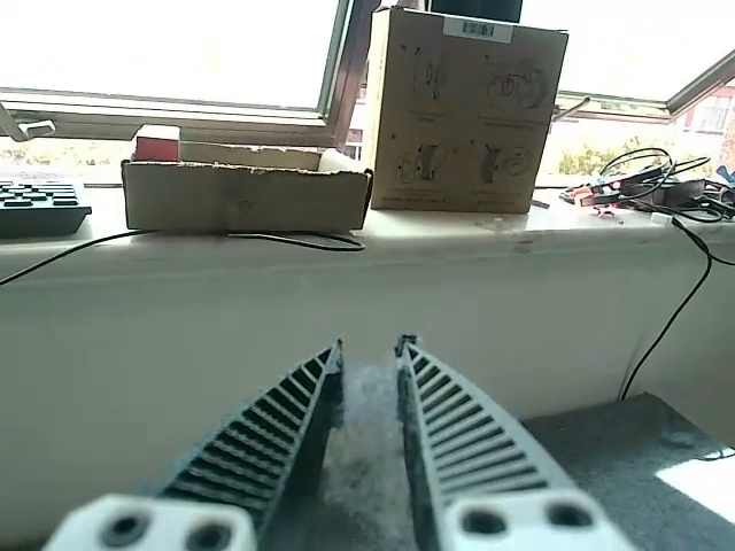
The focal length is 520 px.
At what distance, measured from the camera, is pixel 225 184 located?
39.1cm

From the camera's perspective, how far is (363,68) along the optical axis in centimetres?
79.4

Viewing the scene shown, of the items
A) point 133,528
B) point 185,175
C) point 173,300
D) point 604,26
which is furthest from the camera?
point 604,26

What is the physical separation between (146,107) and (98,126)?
2.83 inches

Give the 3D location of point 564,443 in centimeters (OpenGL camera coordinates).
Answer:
(25.0, -21.3, -66.0)

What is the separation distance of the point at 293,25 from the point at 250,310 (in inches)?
19.09

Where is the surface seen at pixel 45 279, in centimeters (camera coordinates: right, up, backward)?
(-22.2, -0.3, -35.8)

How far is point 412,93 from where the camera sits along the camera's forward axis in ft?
1.65

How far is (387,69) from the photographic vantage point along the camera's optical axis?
1.596ft

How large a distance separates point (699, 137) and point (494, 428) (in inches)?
70.08

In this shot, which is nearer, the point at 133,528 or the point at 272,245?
the point at 133,528

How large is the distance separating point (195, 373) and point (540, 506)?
433mm

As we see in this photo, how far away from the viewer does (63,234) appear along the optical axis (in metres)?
0.37

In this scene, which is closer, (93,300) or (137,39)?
(93,300)

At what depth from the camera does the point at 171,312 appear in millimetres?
431

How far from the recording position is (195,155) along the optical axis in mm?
500

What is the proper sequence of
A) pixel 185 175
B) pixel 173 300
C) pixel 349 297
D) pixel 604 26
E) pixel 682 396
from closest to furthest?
1. pixel 185 175
2. pixel 173 300
3. pixel 349 297
4. pixel 682 396
5. pixel 604 26

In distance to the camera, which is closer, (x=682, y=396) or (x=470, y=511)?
(x=470, y=511)

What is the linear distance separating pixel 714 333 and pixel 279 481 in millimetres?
875

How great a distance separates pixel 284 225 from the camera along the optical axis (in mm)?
422

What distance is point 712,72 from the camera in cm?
131.2

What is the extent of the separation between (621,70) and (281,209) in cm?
113.2

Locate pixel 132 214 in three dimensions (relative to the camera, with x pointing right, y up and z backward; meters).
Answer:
(-0.171, 0.045, -0.379)
